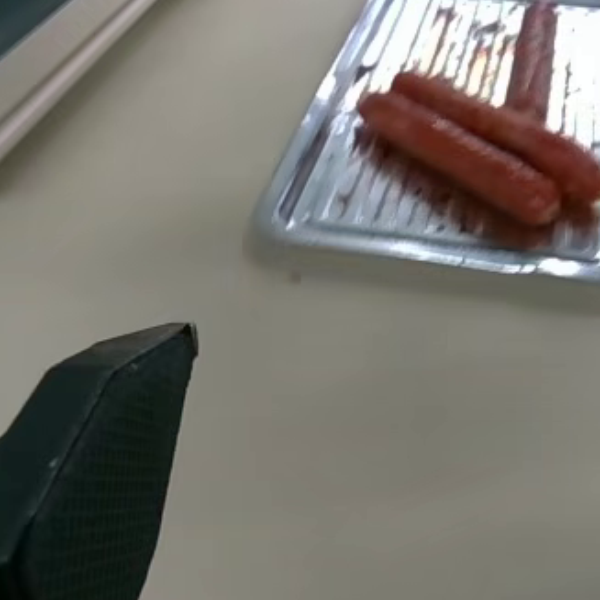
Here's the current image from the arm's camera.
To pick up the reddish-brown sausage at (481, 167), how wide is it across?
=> Around 2.0 cm
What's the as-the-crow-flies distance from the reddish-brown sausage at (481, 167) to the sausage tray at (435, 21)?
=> Around 15.9 cm
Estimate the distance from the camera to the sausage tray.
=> Around 40.9 cm
